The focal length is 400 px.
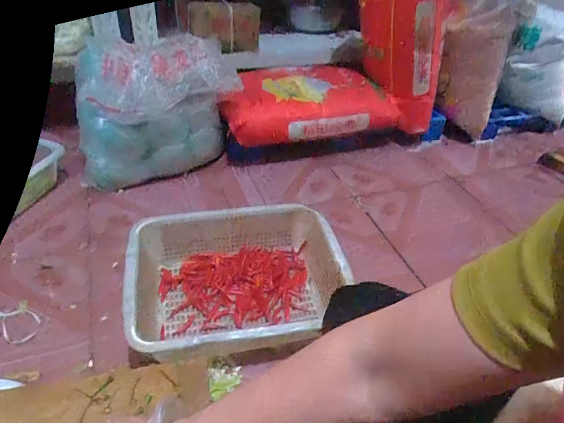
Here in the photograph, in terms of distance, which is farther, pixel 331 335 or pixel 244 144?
pixel 244 144

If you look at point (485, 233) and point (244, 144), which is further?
point (244, 144)

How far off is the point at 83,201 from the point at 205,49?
0.59 m

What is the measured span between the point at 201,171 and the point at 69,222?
1.380ft

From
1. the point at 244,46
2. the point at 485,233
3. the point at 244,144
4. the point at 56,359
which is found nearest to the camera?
the point at 56,359

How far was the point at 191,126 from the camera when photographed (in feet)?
4.06

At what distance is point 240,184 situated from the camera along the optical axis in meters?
1.40

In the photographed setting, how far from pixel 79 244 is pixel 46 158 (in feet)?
1.13

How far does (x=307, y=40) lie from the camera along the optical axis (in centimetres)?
164.4

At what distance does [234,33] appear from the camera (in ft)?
5.28

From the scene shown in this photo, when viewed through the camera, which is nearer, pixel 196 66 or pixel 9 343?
pixel 9 343

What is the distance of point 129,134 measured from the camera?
1.19 meters

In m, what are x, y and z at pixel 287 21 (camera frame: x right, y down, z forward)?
(0.018, -0.677, 1.431)

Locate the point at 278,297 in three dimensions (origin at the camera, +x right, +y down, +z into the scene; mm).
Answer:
(-9, 213, 1000)

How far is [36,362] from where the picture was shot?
2.835ft

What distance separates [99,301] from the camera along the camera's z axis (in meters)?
0.99

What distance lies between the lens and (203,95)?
121.9 cm

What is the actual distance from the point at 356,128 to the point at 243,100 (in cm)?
38.1

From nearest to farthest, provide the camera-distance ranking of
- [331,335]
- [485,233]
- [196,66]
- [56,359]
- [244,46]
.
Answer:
[331,335], [56,359], [485,233], [196,66], [244,46]

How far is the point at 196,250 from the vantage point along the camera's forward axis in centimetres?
108.1

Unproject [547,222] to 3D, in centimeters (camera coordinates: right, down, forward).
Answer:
(14.5, 0.6, 22.0)

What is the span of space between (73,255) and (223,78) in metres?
0.67

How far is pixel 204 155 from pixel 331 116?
0.43m
